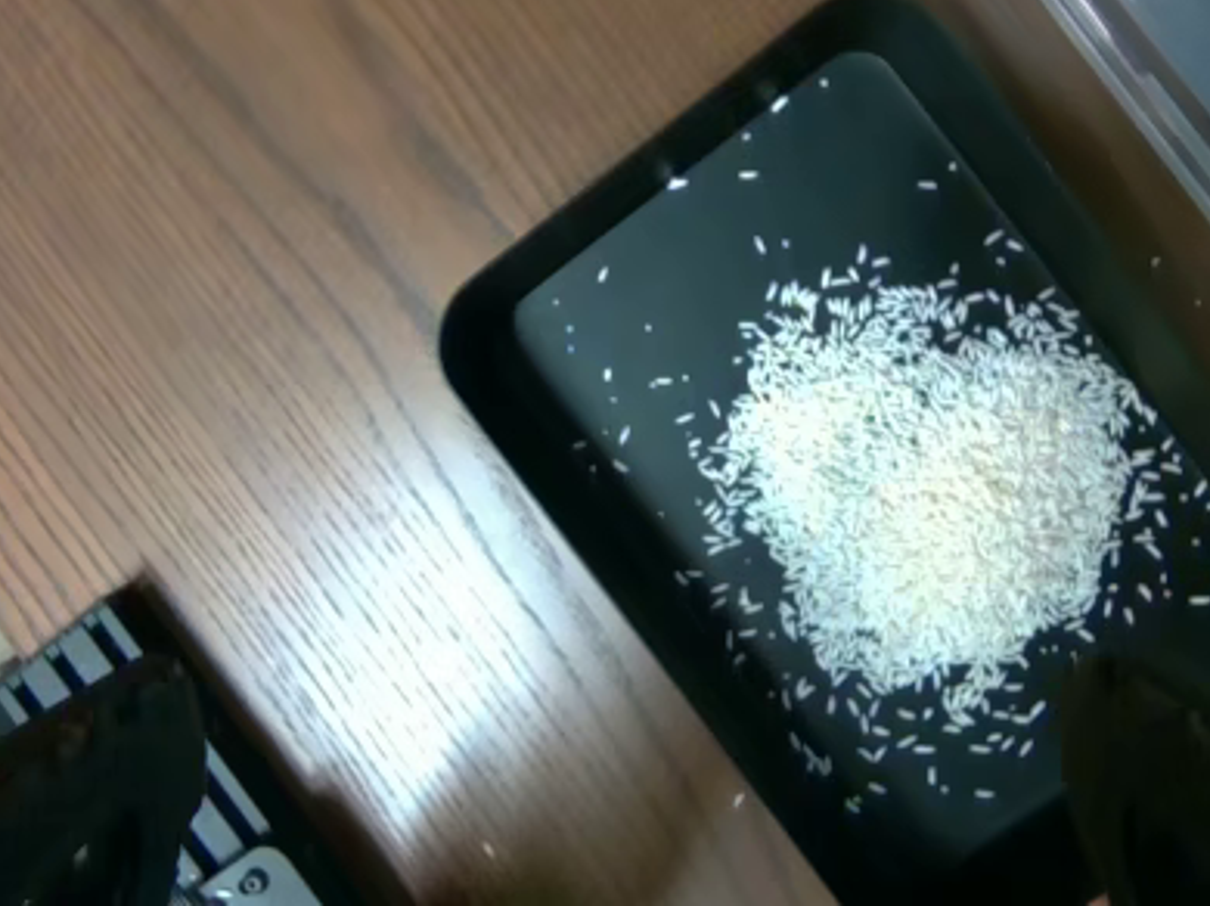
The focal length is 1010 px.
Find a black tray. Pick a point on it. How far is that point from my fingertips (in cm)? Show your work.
Where the fingertips would meet: pixel (610, 705), depth: about 9.5 cm
Black tray: pixel (851, 147), depth: about 34.2 cm
Ahead = object depth - fingertip depth = 34.2 - 9.5 = 24.7 cm
Right of the fingertips: about 7.9 cm
Down from the fingertips: about -10.2 cm
Total distance = sqrt(ahead^2 + right^2 + down^2) = sqrt(24.7^2 + 7.9^2 + (-10.2)^2) = 27.9 cm
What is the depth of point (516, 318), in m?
0.36
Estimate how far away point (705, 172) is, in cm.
34.8
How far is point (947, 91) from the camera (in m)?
0.34
